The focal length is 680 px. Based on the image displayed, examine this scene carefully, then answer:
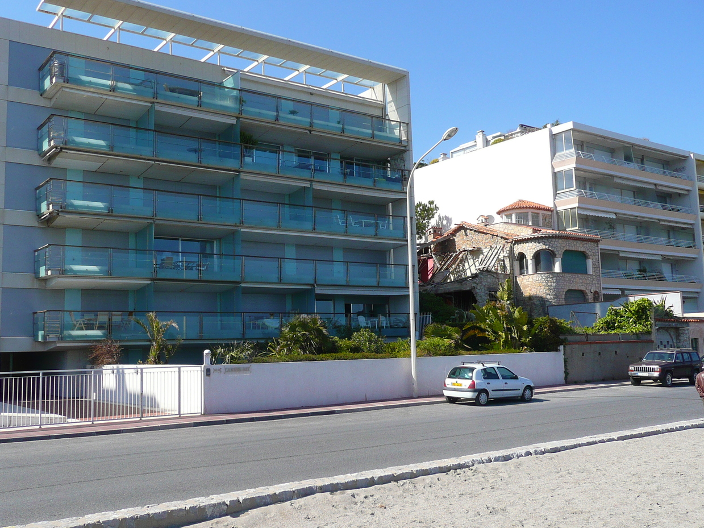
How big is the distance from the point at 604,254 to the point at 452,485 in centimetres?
4481

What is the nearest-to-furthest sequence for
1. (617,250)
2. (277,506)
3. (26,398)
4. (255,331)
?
1. (277,506)
2. (26,398)
3. (255,331)
4. (617,250)

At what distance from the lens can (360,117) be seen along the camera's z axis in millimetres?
38329

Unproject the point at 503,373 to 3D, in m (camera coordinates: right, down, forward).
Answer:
(5.38, 3.90, 24.61)

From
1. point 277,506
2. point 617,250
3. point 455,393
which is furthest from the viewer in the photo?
point 617,250

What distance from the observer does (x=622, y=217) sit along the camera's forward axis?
5204cm

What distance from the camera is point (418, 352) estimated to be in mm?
28934

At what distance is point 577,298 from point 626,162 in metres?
15.6

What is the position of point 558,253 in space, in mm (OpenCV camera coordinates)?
(12928, -652, 43326)

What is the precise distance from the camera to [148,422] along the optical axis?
19.0m

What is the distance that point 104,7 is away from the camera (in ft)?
103

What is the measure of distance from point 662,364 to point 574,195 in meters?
20.4

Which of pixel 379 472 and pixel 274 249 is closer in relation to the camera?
pixel 379 472

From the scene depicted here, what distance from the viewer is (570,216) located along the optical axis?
48498 millimetres

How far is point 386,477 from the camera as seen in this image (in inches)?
353

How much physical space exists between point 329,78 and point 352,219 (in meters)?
9.54

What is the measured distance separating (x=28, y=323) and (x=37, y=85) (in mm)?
10624

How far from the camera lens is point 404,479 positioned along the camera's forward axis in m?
9.14

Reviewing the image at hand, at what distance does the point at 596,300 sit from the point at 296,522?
4123 centimetres

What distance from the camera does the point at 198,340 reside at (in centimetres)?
3029

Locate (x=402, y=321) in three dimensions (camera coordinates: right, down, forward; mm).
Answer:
(2688, 3125, 37019)

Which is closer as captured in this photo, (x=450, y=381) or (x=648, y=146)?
(x=450, y=381)

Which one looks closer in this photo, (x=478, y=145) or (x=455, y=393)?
(x=455, y=393)
